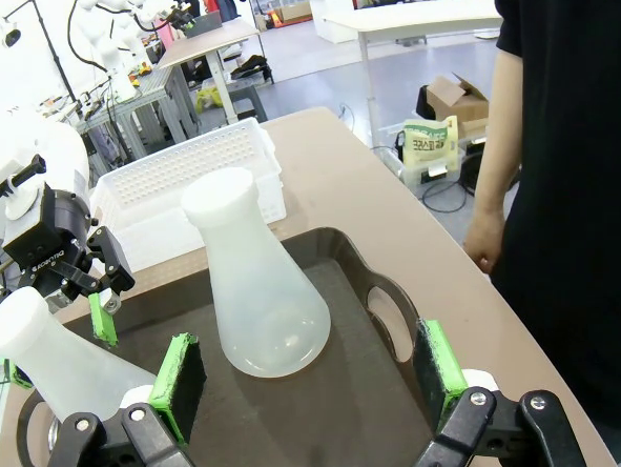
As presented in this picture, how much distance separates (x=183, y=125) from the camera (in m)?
2.402

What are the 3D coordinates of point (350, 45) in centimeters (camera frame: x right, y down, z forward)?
(53.6, -248.6, 460.9)

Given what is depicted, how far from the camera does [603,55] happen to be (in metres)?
0.198

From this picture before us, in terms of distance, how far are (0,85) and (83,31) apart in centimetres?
77.0

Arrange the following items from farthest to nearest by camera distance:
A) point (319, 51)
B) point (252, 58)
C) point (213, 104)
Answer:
point (319, 51)
point (252, 58)
point (213, 104)

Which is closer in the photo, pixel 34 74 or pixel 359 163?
pixel 359 163

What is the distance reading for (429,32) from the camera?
1.506 m

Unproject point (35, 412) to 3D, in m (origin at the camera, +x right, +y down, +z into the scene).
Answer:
(-0.314, 0.201, 0.316)

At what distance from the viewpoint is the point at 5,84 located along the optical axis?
1829 millimetres

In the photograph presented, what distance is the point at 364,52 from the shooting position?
165.4cm

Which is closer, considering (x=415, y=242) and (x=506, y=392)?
(x=506, y=392)

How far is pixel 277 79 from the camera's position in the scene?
4.013 meters

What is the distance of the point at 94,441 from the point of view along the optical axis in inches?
3.00

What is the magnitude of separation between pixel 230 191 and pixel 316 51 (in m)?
4.999

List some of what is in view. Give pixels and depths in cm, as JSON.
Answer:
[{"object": "small packet", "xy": [432, 147], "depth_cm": 180.4}]

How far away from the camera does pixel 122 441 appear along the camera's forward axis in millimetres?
81

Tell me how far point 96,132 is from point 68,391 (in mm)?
2323

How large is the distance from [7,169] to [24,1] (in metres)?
2.489
